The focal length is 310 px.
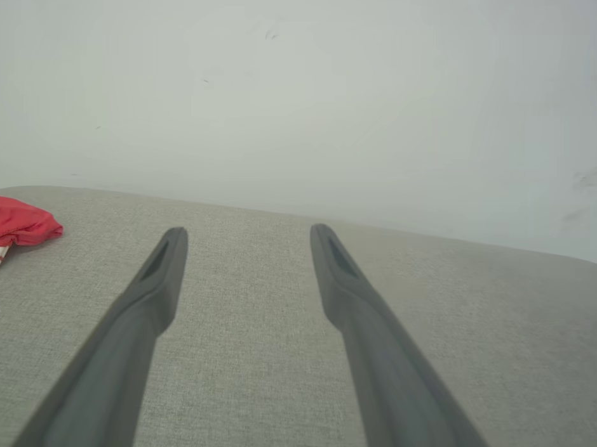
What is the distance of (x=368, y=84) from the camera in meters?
0.58

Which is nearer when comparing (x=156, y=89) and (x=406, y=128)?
(x=156, y=89)

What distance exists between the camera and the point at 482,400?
265mm

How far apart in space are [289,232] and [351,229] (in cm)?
10.6

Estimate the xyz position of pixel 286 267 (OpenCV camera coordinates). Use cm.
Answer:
(-1.4, 5.0, 35.8)

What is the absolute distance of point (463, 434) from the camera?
5.3 centimetres

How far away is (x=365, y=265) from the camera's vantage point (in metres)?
0.40

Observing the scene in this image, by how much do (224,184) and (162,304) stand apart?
0.59 m

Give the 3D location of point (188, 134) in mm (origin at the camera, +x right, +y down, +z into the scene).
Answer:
(-217, -176, 588)

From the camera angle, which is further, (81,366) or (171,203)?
(171,203)

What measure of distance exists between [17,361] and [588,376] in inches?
19.56

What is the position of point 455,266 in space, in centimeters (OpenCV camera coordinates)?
(21.1, 5.9, 44.7)

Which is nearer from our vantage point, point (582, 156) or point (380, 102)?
point (380, 102)

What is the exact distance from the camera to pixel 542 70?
1.953 ft

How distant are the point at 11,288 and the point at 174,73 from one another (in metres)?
0.44

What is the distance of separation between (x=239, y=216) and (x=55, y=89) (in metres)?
0.45

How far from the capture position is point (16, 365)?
19.5 centimetres

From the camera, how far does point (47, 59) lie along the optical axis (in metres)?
0.49

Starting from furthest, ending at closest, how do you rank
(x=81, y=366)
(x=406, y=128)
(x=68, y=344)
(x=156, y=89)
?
(x=406, y=128) → (x=156, y=89) → (x=68, y=344) → (x=81, y=366)

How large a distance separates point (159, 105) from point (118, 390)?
0.61 metres

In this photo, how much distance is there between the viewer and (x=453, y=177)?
68.6 centimetres

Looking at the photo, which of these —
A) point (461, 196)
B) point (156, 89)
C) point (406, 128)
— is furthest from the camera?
point (461, 196)

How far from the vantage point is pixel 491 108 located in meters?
0.62
